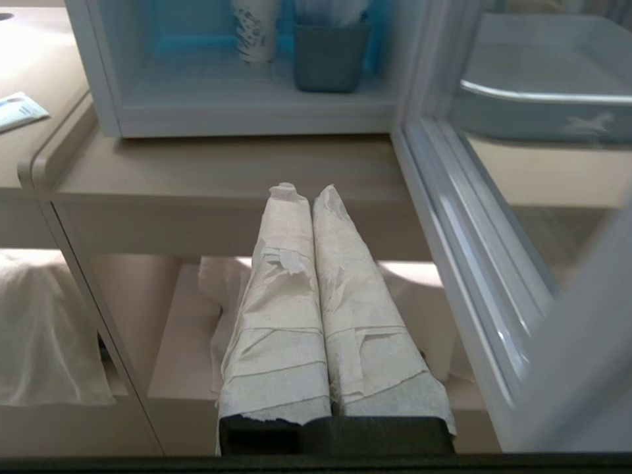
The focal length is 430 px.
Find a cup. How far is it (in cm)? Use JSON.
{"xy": [260, 43], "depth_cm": 55.7}
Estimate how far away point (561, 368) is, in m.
0.196
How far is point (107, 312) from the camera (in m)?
0.642
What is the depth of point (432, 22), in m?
0.388
